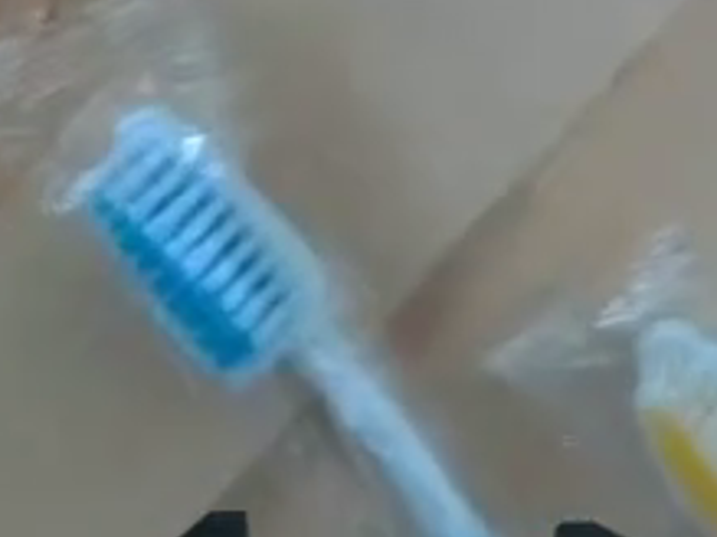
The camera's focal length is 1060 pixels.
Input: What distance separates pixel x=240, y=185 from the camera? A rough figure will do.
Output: Roughly 7 inches.
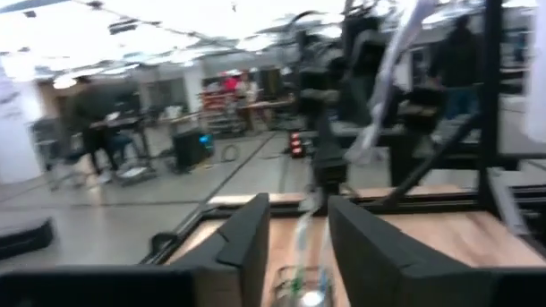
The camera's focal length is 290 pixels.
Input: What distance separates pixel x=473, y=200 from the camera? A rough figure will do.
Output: Roughly 28 inches.
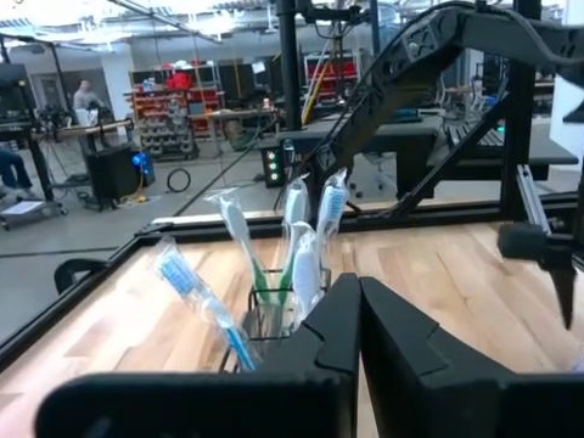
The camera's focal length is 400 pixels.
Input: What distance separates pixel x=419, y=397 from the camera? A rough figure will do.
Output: Roughly 2 inches.
